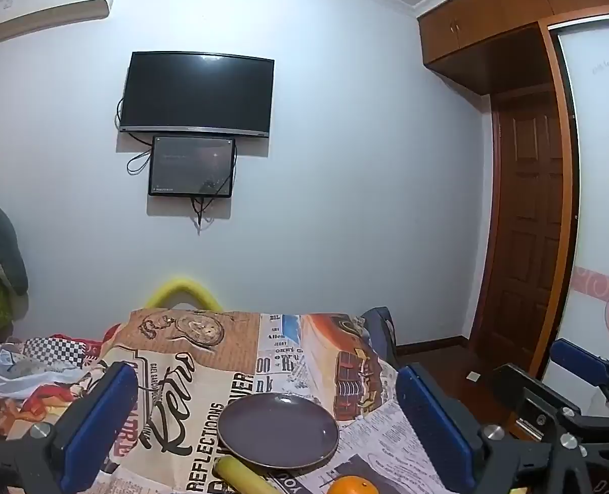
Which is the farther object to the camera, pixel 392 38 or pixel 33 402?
pixel 392 38

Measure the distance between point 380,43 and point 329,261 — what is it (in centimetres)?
145.0

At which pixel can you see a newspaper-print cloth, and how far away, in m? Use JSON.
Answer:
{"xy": [185, 405], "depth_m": 0.461}

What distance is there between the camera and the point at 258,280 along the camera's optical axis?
158.2cm

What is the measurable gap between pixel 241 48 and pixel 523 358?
2.562m

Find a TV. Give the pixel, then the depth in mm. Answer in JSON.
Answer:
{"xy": [195, 94], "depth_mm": 1273}

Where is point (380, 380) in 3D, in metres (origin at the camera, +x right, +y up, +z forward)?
(0.177, -0.293, 0.636)

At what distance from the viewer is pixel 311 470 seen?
35.1 cm

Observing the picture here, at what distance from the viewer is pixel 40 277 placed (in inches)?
45.21

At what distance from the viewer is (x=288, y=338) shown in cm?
76.1

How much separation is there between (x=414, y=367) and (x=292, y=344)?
0.664m

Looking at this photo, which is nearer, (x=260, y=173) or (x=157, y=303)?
(x=157, y=303)

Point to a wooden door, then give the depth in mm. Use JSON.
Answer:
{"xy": [525, 233], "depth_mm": 1754}

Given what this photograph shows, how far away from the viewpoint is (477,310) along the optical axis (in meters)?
2.118

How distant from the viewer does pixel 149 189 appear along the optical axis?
126.8cm

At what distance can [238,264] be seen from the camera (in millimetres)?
1534

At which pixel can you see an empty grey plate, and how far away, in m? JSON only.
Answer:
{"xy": [277, 430], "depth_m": 0.435}

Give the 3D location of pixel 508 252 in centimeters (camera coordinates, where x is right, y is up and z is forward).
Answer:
(147.5, -0.1, 189.1)

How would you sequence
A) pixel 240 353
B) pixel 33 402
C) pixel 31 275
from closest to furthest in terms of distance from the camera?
pixel 33 402, pixel 240 353, pixel 31 275

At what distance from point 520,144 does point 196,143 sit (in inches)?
82.84

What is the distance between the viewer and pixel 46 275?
45.76 inches
